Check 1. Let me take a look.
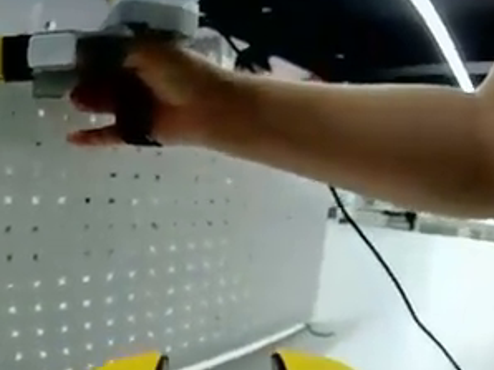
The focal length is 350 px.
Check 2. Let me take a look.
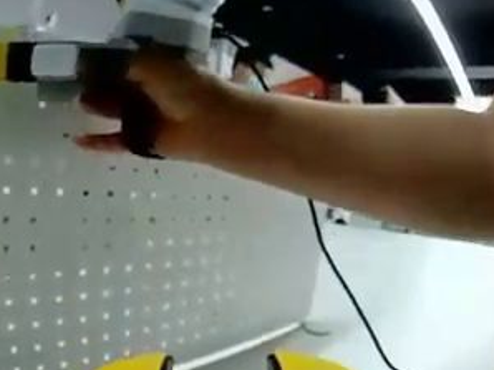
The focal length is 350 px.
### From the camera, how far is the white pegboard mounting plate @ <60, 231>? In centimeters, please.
28.9 centimetres

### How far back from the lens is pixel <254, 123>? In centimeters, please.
22.4 centimetres

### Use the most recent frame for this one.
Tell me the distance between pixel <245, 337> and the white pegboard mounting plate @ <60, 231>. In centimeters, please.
32.9 centimetres

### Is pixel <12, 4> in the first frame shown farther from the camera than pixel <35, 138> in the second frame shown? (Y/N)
Y

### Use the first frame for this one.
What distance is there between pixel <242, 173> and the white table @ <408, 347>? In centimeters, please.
40.8 centimetres

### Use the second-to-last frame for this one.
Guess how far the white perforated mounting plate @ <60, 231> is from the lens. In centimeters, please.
28.9 centimetres

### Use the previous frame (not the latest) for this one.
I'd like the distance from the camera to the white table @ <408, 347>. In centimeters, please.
50.8 centimetres

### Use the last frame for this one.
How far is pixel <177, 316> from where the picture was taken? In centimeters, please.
39.9 centimetres

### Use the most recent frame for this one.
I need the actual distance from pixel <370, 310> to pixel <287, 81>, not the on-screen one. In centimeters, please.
394.9 centimetres

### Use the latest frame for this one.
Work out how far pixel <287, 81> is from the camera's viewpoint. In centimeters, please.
430.8 centimetres

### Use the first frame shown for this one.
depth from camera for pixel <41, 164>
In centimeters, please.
27.2 centimetres

